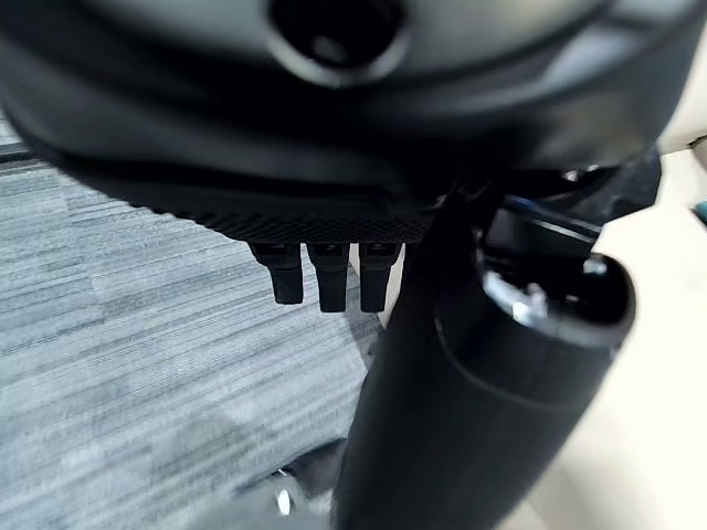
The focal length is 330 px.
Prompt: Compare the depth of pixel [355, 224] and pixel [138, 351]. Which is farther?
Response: pixel [138, 351]

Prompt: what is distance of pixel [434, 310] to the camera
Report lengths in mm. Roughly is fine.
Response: 67

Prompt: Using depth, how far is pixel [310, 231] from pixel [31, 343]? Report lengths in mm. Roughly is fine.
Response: 748

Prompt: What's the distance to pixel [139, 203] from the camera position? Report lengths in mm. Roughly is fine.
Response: 63

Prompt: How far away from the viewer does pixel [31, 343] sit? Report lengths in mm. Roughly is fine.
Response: 562

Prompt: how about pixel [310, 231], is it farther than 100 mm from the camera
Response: No

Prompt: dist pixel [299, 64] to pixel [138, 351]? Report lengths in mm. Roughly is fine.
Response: 700

